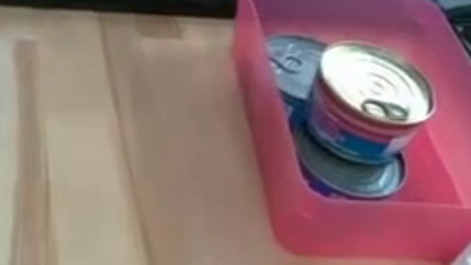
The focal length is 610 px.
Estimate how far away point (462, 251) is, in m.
0.419
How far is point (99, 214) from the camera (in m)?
0.387
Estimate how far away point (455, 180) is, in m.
0.491
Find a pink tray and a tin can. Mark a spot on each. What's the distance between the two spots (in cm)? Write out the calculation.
Pink tray: at (468, 160), depth ≈ 48.0 cm
Tin can: at (373, 93), depth ≈ 40.8 cm
Offset in the image plane ≈ 10.2 cm
Depth offset = 48.0 − 40.8 = 7.2 cm
Straight-line distance = √(offset in the image plane² + depth offset²) = √(10.2² + 7.2²) = 12.5 cm
